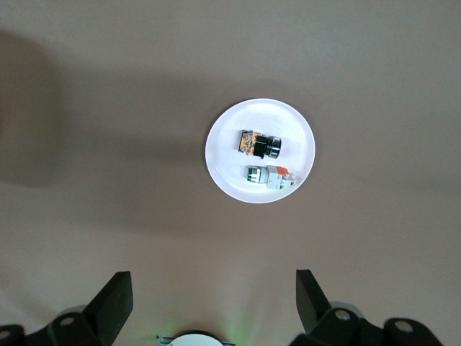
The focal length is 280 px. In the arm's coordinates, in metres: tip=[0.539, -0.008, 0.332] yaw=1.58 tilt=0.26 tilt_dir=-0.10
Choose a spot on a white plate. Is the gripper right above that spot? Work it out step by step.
White plate: pixel (269, 117)
Going straight down, the gripper lands at: (229, 138)
Gap right in the picture ~ 0.066 m
Gap up in the picture ~ 0.035 m
Picture right, in the arm's axes = (cos(yaw), sin(yaw)) = (cos(1.58), sin(1.58)) = (-0.009, 1.000)
Picture up, in the arm's axes = (-sin(yaw), cos(yaw)) = (-1.000, -0.009)
Move = gap right * picture right + gap up * picture up = 0.066 * (-0.009, 1.000) + 0.035 * (-1.000, -0.009) = (-0.036, 0.066) m
Target = tip + move = (0.539, -0.008) + (-0.036, 0.066) = (0.503, 0.058) m
Distance to move = sqrt((-0.036)**2 + 0.066**2) = 0.075 m
Lined up (within 0.02 m)? 0.075 >= 0.02, so no
